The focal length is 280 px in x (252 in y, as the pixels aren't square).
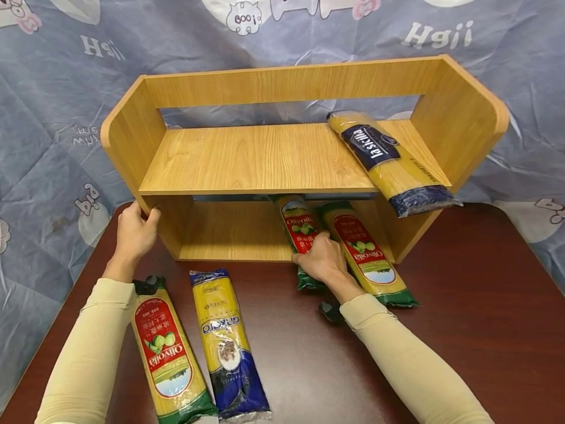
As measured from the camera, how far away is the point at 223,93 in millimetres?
485

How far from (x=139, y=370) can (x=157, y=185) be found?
364 mm

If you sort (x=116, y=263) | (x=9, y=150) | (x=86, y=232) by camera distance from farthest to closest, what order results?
(x=86, y=232)
(x=9, y=150)
(x=116, y=263)

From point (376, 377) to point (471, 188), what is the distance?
1.748ft

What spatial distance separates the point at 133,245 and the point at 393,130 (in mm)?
508

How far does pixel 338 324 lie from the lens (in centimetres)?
54.7

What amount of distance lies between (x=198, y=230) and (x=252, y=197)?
0.832 feet

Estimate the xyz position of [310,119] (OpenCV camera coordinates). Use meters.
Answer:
(0.054, -0.205, 0.570)

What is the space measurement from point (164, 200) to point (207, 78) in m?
0.262

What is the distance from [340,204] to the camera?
725mm

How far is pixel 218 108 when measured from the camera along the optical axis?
0.561 metres

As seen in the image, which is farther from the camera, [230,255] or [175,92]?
[230,255]

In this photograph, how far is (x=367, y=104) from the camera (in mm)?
587

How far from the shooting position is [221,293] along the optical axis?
21.76 inches

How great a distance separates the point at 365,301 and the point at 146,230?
374 mm

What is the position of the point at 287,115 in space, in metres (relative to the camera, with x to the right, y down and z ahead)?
(0.009, -0.210, 0.555)

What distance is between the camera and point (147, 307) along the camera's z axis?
0.529 metres

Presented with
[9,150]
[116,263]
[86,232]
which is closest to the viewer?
[116,263]

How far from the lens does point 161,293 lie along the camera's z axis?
1.822ft

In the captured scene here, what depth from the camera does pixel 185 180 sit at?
44.8 centimetres

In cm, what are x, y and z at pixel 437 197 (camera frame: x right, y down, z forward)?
(19.1, -1.9, 37.9)

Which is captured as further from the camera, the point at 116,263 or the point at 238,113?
the point at 238,113

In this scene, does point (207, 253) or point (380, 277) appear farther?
point (207, 253)
